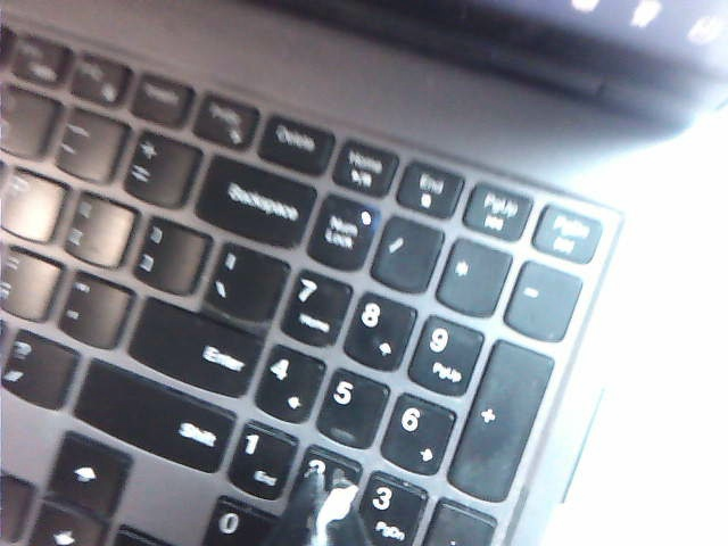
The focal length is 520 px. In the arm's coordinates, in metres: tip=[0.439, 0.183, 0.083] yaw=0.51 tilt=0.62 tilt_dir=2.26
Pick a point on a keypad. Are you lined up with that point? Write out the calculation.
Keypad: pixel (387, 375)
Spot straight below the gripper: (343, 441)
Gap right in the image ≈ 0.010 m
Gap up in the image ≈ 0.015 m
Image right, in the arm's axes = (cos(yaw), sin(yaw)) = (cos(0.51), sin(0.51)) = (0.873, 0.488)
Image up, in the arm's axes = (-sin(yaw), cos(yaw)) = (-0.488, 0.873)
Move = gap right × image right + gap up × image up = 0.010 × (0.873, 0.488) + 0.015 × (-0.488, 0.873) = (0.001, 0.018) m
New position = tip + move = (0.439, 0.183) + (0.001, 0.018) = (0.440, 0.201) m
Distance to move = √(0.001² + 0.018²) = 0.018 m
Lined up (within 0.02 m)? 0.018 < 0.02, so yes
